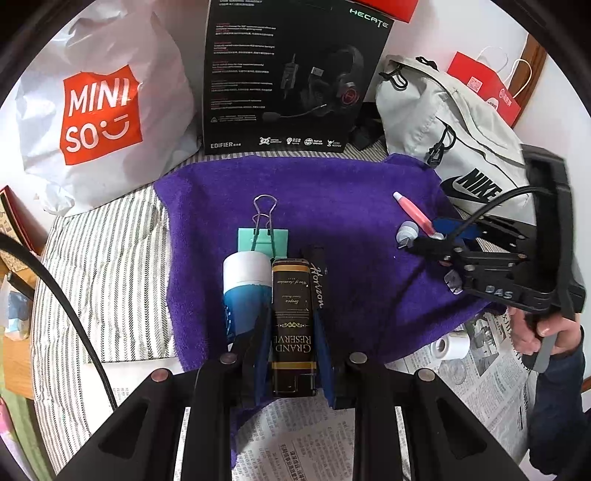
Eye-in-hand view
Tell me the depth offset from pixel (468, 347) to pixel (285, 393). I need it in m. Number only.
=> -0.05
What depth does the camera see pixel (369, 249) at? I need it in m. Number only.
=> 0.22
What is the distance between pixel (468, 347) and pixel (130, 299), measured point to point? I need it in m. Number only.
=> 0.31
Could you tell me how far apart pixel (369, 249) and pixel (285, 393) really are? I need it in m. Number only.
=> 0.16
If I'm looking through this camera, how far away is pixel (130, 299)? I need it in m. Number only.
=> 0.15
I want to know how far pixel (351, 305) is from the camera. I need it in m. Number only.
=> 0.18
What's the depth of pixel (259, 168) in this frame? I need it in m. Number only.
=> 0.22
